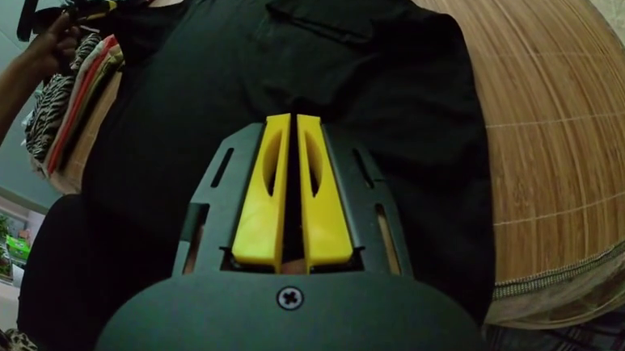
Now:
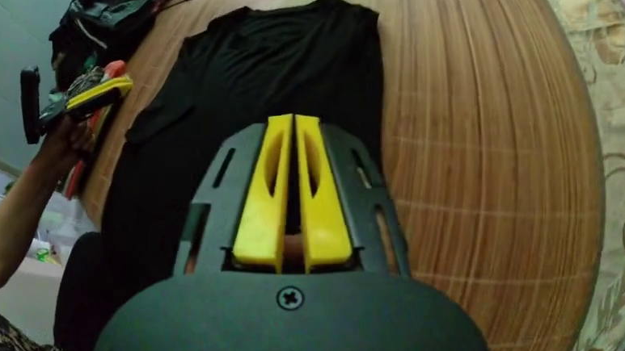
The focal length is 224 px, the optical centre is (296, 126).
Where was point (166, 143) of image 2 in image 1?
[168, 64]
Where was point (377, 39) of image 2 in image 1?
out of view
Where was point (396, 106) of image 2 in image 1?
out of view
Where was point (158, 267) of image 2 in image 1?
[149, 184]
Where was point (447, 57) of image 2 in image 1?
out of view
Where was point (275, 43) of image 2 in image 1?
out of view
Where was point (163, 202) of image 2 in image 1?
[163, 109]
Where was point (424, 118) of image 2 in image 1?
out of view
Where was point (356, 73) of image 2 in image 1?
out of view
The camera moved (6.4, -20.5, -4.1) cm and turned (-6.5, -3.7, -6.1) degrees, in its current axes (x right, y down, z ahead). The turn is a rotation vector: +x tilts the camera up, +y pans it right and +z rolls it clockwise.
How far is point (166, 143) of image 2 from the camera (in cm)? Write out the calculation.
Match in image 1: (168, 64)
Lens distortion: too large to triangulate
Estimated depth ≈ 39.4 cm
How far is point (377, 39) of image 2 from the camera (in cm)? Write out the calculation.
Match in image 1: out of view, so can't triangulate
Estimated depth ≈ 30.2 cm
